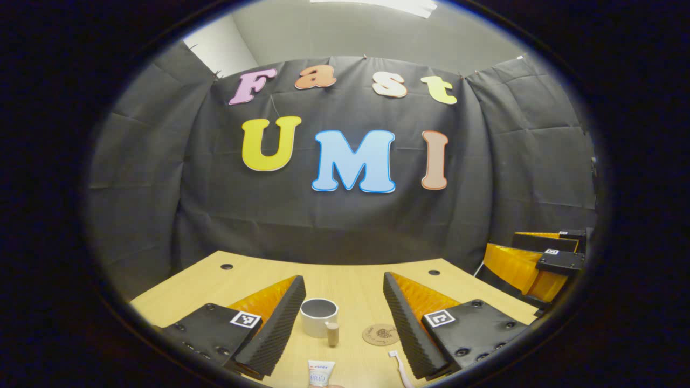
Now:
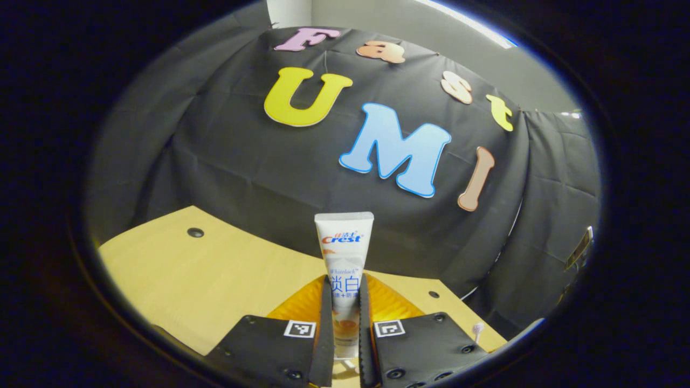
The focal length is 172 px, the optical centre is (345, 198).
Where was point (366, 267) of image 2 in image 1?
[368, 265]
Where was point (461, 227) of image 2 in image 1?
[439, 205]
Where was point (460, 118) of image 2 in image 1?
[399, 112]
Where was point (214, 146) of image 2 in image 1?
[218, 201]
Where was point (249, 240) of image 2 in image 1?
[265, 263]
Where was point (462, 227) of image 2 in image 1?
[441, 204]
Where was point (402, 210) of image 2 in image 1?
[377, 209]
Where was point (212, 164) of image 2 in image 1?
[222, 215]
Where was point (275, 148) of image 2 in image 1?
[262, 191]
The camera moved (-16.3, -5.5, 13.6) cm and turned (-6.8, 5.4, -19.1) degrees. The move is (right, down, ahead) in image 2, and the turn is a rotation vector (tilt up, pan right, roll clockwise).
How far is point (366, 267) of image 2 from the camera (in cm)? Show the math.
Match in image 1: (368, 265)
Lens distortion: too large to triangulate
Depth by eye ≈ 66.7 cm
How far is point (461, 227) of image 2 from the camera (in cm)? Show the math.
Match in image 1: (439, 205)
Lens distortion: too large to triangulate
Depth by eye ≈ 66.1 cm
